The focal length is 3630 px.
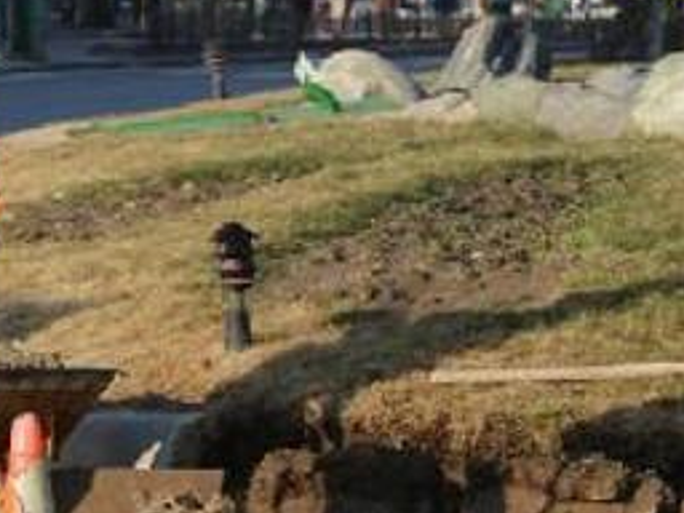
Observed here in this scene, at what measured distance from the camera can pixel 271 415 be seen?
11434 millimetres

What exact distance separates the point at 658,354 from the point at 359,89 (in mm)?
12192

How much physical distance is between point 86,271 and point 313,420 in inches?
131

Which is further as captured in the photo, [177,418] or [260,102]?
[260,102]

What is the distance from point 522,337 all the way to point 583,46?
3927 centimetres

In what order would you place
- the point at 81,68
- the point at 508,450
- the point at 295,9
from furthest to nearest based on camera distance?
the point at 295,9
the point at 81,68
the point at 508,450

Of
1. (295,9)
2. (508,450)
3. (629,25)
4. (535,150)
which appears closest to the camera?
(508,450)

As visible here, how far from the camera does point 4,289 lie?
1444 cm

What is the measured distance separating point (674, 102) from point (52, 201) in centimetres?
353

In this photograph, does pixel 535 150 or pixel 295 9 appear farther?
pixel 295 9

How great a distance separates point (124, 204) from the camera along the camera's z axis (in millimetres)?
16883

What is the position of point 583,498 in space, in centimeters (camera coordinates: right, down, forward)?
(68, 68, 1024)

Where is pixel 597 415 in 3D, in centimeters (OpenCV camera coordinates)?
(78, 49, 1106)

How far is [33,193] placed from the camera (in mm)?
17737

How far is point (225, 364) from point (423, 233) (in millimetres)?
2355

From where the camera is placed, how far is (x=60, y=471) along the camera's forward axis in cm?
1026

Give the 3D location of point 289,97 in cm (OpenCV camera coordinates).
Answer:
(-38, -117, 2680)

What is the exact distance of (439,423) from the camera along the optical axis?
11.0 m

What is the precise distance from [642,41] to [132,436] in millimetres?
26987

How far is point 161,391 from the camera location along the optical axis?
12035 mm

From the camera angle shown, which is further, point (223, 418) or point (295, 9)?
point (295, 9)

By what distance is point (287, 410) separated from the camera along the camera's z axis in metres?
11.4

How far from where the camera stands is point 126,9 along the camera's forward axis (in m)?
69.0
